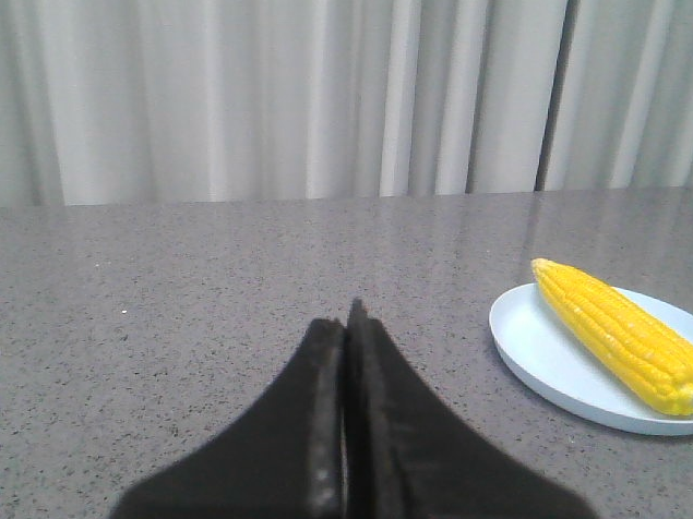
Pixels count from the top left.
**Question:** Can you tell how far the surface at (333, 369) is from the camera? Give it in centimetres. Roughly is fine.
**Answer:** 10 centimetres, roughly.

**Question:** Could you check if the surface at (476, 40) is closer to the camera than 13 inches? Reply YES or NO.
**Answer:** NO

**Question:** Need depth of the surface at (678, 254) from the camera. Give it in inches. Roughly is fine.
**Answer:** 24 inches or so.

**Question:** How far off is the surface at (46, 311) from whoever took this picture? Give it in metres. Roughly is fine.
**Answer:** The surface at (46, 311) sits about 0.47 metres away.

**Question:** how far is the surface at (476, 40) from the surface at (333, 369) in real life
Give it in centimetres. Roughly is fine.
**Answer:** 70 centimetres

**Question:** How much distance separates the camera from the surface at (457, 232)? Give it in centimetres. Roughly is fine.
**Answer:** It's about 66 centimetres away.

